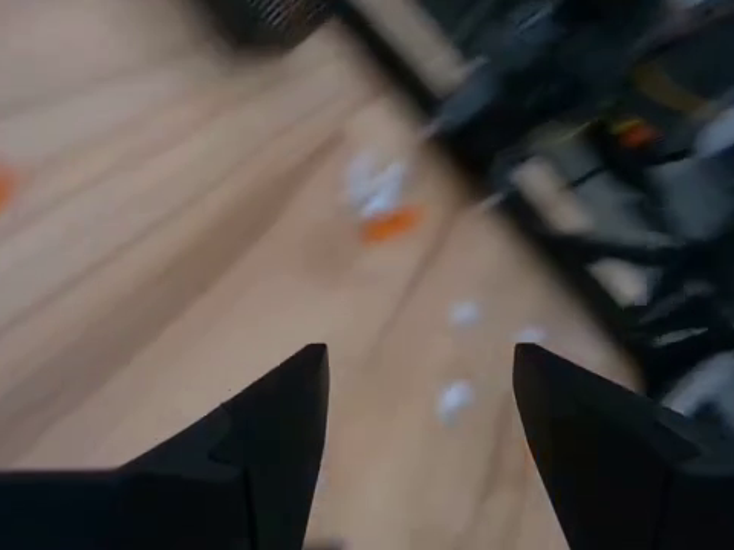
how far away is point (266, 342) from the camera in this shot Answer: around 0.320 m
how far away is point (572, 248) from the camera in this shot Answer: around 0.592 m
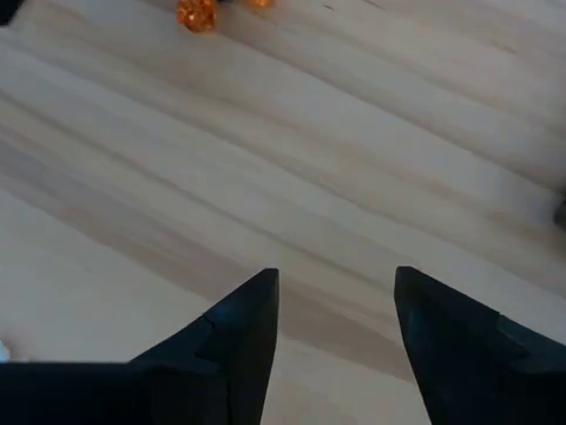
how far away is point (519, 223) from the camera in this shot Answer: around 0.206 m
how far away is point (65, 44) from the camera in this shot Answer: around 0.243 m
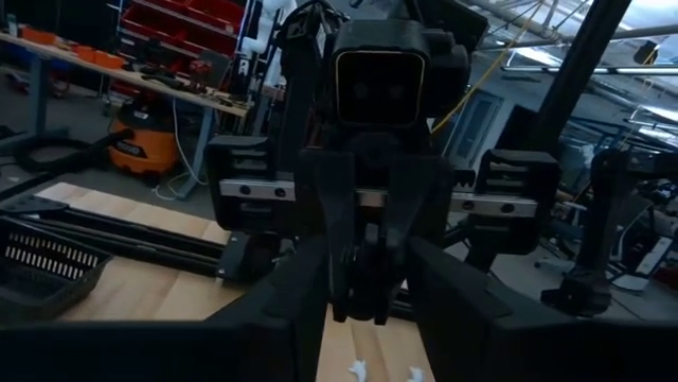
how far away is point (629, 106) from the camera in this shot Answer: around 4.760 m
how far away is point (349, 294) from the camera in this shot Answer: around 0.123 m
